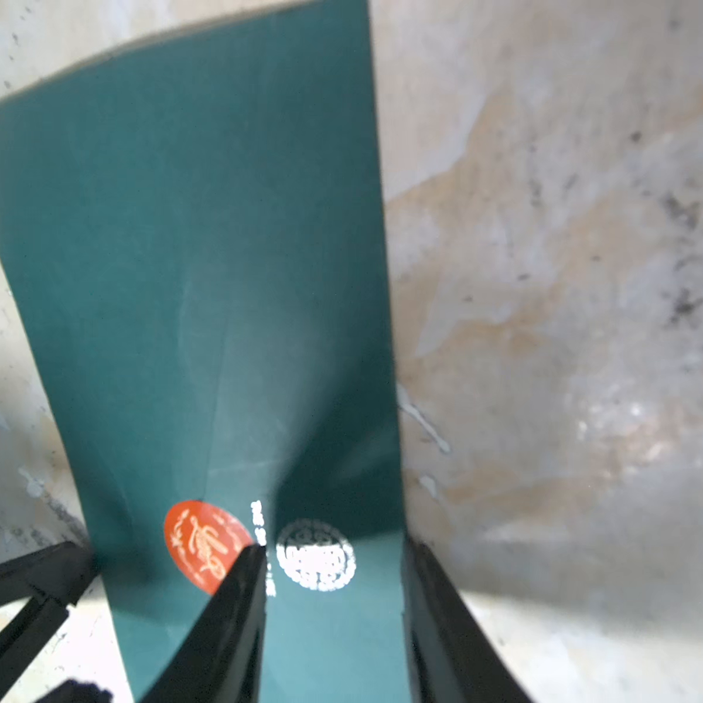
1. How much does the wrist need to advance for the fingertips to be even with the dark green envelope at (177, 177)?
Around 2.8cm to go.
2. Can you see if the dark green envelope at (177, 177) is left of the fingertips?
yes
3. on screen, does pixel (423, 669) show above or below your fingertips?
In the photo, pixel (423, 669) is below the fingertips.
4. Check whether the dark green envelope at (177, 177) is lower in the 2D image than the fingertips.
No.
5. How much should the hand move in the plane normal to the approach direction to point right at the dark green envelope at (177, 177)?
It's 3.2cm to the left and 8.0cm up.
